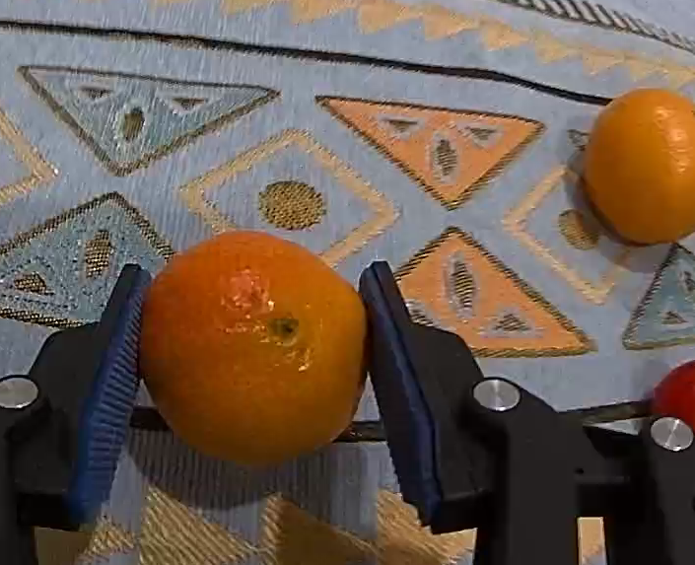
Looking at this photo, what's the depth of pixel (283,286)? Pixel (283,286) sits about 10.3 cm away.
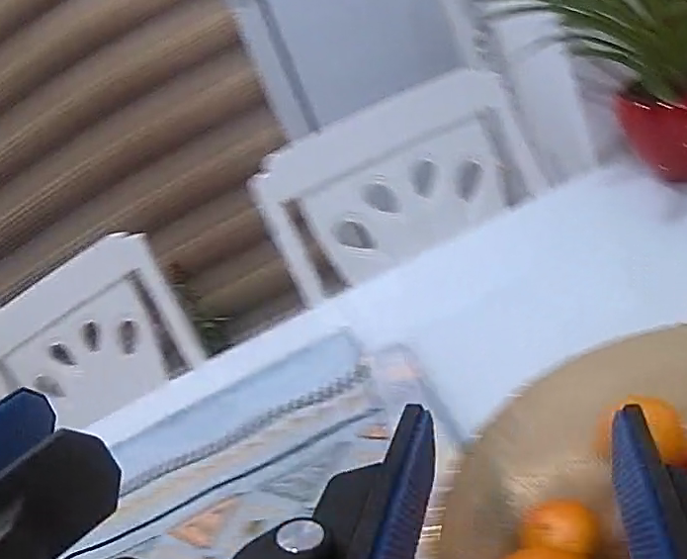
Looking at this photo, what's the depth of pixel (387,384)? Pixel (387,384) sits about 53.9 cm away.
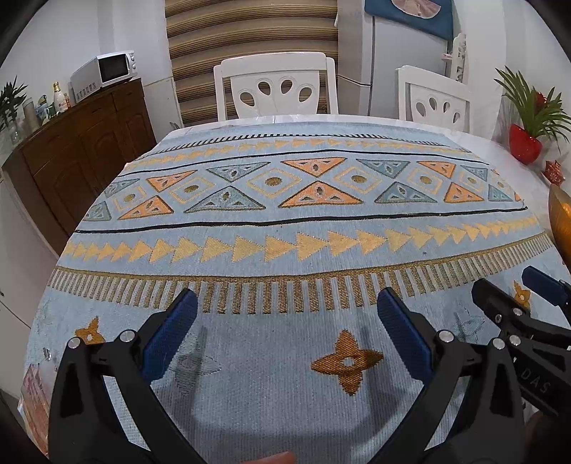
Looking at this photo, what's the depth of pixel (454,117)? Pixel (454,117) sits about 55.7 cm away.
